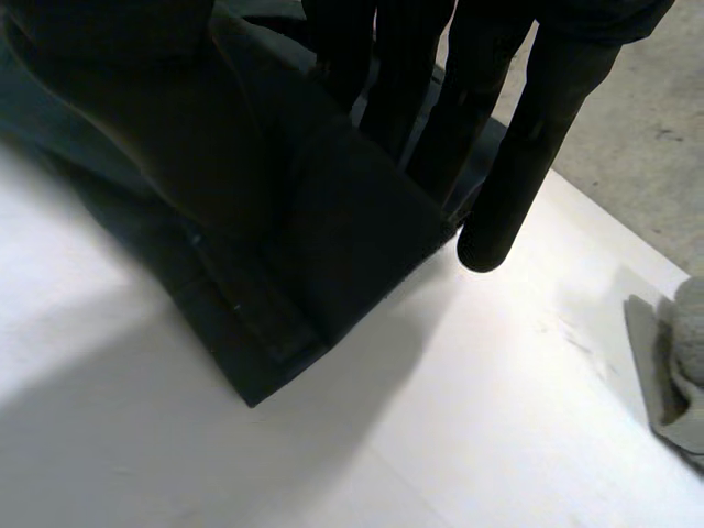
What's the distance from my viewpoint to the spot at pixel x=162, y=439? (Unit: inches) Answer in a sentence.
The distance between the lens and the spot at pixel x=162, y=439 is 4.3 inches.
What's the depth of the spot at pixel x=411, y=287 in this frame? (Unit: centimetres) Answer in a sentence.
The camera sees the spot at pixel x=411, y=287 at a depth of 20.8 centimetres.
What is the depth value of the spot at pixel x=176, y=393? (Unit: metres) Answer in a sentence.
The distance between the lens and the spot at pixel x=176, y=393 is 0.119 metres.
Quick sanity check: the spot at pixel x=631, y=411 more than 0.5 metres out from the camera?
No.
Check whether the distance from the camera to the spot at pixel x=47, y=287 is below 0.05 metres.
No.
